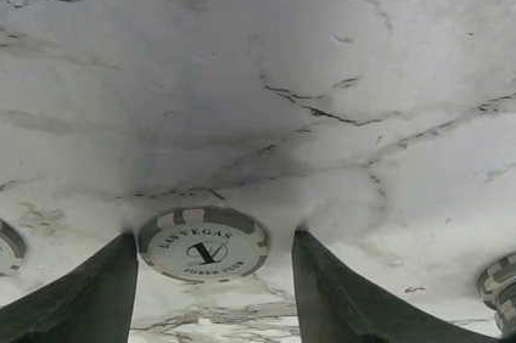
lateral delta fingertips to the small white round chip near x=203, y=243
Left by 3 millimeters
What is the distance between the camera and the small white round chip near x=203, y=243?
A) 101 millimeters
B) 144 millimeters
B
